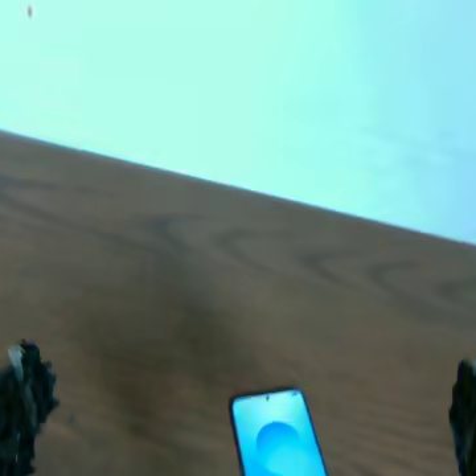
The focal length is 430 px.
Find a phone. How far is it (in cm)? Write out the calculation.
Pixel: (279, 450)
Edge pixels: (235, 443), (313, 430)
Apparent size = √((313 - 235)² + (443 - 430)²) = 79 px
Real size ≈ 7.5 cm
Distance = focal length · real size / apparent size = 430 · 7.5 / 79 = 40.8 cm
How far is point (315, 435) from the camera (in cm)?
39.9
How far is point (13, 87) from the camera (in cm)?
50.6
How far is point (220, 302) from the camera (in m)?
0.473
